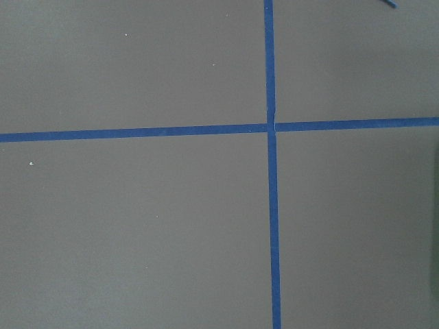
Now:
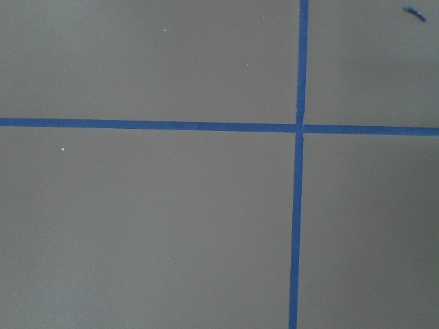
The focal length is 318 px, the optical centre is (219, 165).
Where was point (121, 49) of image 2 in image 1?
[83, 57]
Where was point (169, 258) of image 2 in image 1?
[147, 267]
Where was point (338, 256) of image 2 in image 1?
[319, 255]
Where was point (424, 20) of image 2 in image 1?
[395, 7]
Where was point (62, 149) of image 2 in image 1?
[31, 163]
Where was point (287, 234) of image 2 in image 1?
[265, 236]
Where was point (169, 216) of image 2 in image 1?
[144, 225]
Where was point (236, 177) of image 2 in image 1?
[210, 181]
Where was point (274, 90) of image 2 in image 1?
[243, 89]
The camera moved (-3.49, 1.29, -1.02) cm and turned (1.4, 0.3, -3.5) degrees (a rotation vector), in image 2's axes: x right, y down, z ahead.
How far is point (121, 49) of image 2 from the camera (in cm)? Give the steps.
In image 1: (83, 57)
Lens distortion: small
Corrected for the turn = (83, 57) rotated by (-1.4, -0.3, 3.5) degrees = (89, 57)
Parallax in x = 89 - 121 = -32 px
Pixels from centre = 89 - 219 = -130 px
Depth = (focal length × move right - pixels from centre × move ahead) / parallax = (318 × (-3.49) - (-130) × (-1.02)) / (-32) = (-1109.82 - 132.6) / (-32) = -1242.42 / (-32) = 38.8 cm
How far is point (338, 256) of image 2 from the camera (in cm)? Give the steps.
In image 1: (319, 255)
Lens distortion: small
Corrected for the turn = (319, 255) rotated by (-1.4, -0.3, 3.5) degrees = (312, 269)
Parallax in x = 312 - 338 = -26 px
Pixels from centre = 312 - 219 = 93 px
Depth = (focal length × move right - pixels from centre × move ahead) / parallax = (318 × (-3.49) - 93 × (-1.02)) / (-26) = (-1109.82 - (-94.86)) / (-26) = -1014.96 / (-26) = 39.0 cm
